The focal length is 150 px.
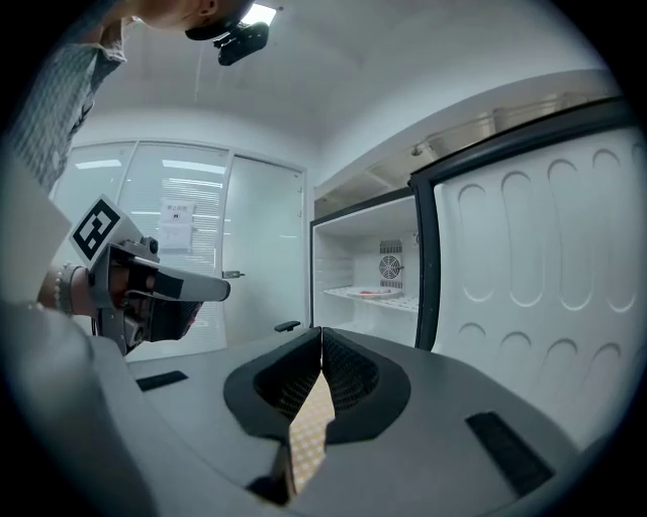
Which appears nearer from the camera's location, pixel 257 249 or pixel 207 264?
pixel 207 264

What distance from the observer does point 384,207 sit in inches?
12.78

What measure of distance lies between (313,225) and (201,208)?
1346mm

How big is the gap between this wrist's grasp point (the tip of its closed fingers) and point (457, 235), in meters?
0.206

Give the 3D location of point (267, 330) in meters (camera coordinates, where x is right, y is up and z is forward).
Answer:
(-0.610, -0.819, 1.534)

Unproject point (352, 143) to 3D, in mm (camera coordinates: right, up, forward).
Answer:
(328, 1254, 1457)

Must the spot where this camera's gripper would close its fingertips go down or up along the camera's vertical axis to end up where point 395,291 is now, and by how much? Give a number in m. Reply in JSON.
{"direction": "down", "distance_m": 0.067}

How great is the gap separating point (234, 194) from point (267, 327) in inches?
58.06

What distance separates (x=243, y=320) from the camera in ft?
4.567

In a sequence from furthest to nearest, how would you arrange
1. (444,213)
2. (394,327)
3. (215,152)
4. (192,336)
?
(215,152)
(192,336)
(394,327)
(444,213)

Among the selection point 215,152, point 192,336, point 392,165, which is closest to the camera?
point 192,336

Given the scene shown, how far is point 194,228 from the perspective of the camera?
3.807 feet

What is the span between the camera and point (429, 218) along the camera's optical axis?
195mm

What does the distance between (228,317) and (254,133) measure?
6.939 feet

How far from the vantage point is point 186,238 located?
3.655ft

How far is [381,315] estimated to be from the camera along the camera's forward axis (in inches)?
21.23

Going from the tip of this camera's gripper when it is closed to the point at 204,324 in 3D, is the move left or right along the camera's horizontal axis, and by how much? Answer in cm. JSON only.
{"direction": "left", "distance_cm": 109.6}

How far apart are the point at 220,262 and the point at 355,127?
79.67 inches

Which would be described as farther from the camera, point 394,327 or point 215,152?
point 215,152

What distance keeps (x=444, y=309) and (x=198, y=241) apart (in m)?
1.672

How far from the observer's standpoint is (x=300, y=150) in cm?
185.5

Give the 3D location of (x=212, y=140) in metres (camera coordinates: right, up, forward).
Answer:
(-1.194, 1.259, 1.204)

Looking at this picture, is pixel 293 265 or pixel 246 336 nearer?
pixel 246 336

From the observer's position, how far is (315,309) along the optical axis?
0.537 meters

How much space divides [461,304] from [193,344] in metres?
1.825

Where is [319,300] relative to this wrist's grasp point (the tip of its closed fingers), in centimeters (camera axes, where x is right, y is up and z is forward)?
(-0.3, -10.8, 44.1)

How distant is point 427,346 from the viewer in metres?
0.186
